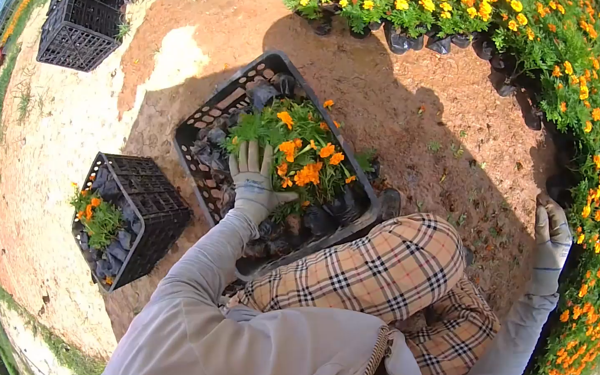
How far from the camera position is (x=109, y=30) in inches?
37.19

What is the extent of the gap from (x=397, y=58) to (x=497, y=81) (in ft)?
1.261

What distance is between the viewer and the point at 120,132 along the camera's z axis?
1041 millimetres

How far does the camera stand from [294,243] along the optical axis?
2.185 ft

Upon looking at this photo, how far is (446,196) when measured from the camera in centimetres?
69.6

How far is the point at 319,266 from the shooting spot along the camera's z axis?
1.265 feet

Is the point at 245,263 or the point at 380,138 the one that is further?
the point at 380,138

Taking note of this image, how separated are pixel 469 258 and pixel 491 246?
0.110 m

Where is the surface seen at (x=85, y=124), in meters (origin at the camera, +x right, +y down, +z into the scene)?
(-1.330, -0.414, 1.151)

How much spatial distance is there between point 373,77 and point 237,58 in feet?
1.666

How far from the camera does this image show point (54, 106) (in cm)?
129.1

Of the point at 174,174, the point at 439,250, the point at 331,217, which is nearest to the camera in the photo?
the point at 439,250

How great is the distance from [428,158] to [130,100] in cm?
132.8

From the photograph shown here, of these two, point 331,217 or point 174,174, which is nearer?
point 331,217

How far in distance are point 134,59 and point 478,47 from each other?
1566mm

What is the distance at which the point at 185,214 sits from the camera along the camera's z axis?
0.886 metres

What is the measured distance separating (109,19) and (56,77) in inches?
39.74

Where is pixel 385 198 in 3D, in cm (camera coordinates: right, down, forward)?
(24.8, 3.1, 71.8)

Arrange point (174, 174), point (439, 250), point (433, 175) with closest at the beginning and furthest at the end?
point (439, 250) → point (433, 175) → point (174, 174)

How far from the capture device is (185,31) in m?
0.931

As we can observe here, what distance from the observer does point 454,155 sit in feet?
2.243

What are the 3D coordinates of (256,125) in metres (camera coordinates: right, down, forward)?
(-0.089, -0.130, 0.518)

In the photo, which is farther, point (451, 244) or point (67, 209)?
point (67, 209)
